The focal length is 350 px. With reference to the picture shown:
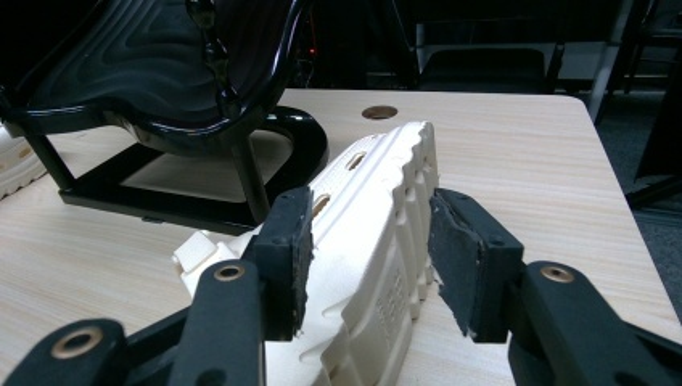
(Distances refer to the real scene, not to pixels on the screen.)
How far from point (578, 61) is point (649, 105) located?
510 millimetres

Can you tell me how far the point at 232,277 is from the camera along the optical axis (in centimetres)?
6.8

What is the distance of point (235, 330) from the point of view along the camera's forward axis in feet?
0.178

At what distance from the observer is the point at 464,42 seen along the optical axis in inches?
63.41

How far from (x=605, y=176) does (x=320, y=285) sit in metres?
0.323

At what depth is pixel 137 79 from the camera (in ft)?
0.978

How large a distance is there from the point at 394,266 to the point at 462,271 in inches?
3.09

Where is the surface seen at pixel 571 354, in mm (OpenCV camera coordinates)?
(32, 23, 49)

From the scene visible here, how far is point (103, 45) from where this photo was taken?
1.140 feet

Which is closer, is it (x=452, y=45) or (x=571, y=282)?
(x=571, y=282)

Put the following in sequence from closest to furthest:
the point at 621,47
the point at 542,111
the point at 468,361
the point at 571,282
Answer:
the point at 571,282 < the point at 468,361 < the point at 542,111 < the point at 621,47

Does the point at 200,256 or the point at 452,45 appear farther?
the point at 452,45

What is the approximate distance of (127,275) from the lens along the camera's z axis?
279 mm

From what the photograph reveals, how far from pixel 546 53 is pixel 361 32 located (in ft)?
2.687

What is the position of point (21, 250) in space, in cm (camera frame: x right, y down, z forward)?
(-29.5, 5.3, 32.1)

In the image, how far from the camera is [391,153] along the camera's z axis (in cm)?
17.0

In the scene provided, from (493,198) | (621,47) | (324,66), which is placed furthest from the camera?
(324,66)

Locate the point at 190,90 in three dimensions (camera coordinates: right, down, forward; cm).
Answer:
(-11.7, -8.0, 27.3)

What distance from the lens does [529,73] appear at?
1.118 m

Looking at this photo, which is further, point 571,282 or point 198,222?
point 198,222

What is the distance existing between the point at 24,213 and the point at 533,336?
0.487m

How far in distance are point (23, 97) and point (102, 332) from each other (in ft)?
1.306

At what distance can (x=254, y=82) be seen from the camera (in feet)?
0.818
